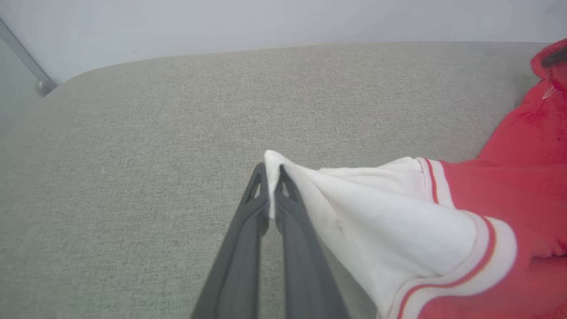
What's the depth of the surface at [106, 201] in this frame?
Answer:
17.5 centimeters
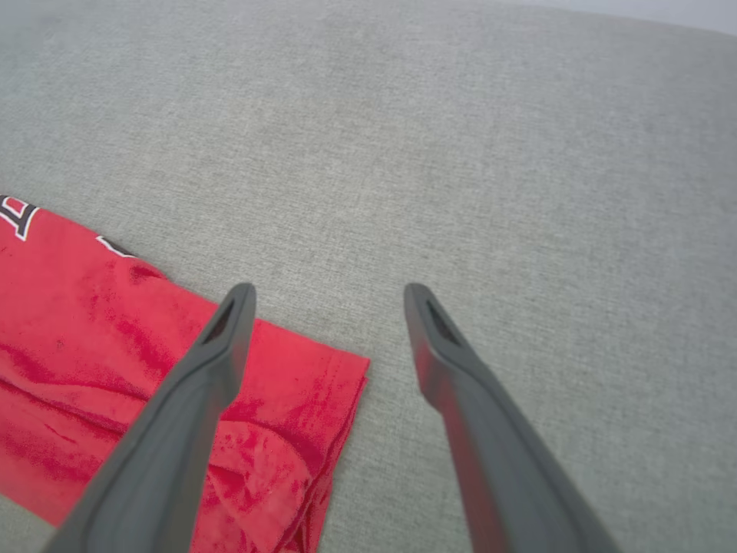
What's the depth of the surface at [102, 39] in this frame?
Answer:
30.8 centimeters
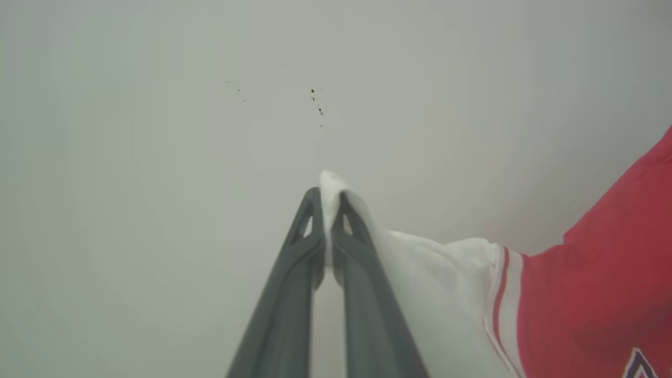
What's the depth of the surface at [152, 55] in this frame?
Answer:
33.8 centimeters
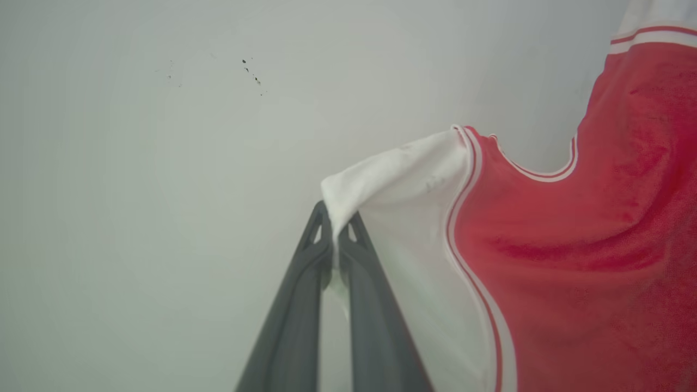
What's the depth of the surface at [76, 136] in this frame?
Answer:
29.4 centimeters
